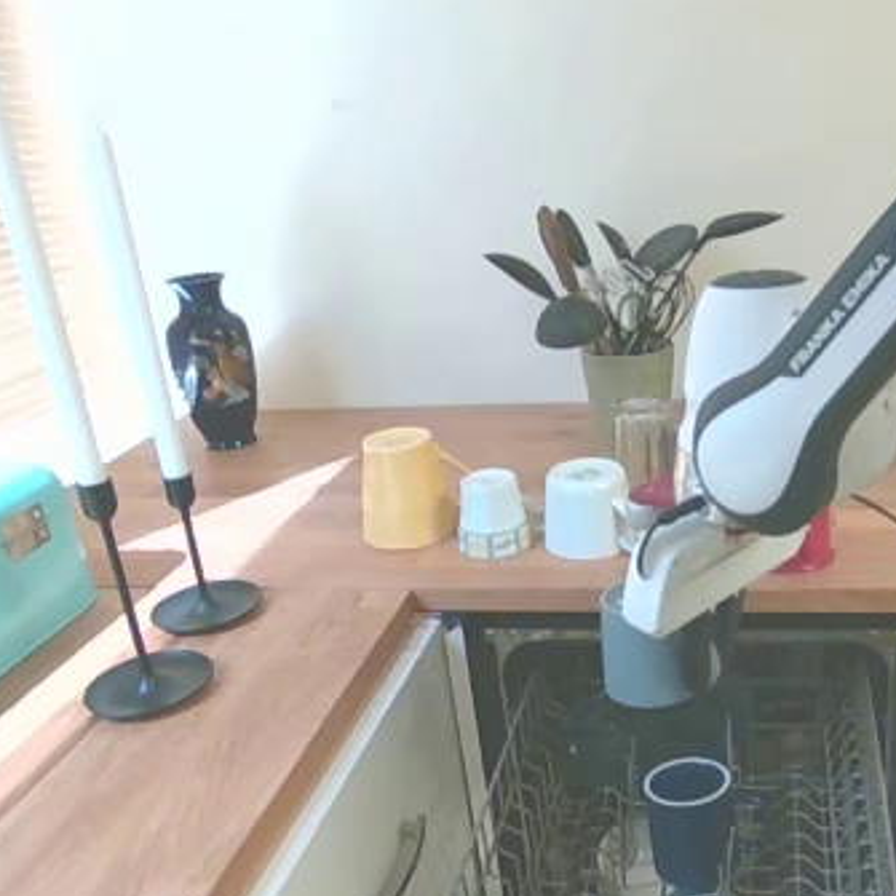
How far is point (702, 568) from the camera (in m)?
0.798
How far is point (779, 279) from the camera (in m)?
0.723
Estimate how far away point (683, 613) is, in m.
0.796
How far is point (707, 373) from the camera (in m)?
0.740
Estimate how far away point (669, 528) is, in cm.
76.7
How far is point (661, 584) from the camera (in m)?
0.762
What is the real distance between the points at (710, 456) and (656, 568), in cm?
13.7
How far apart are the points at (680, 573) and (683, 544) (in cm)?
2.3
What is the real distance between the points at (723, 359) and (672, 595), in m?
0.174
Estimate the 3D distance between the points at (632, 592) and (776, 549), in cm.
15.6
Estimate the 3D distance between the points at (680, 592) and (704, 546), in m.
0.038
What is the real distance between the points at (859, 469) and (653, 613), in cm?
19.4
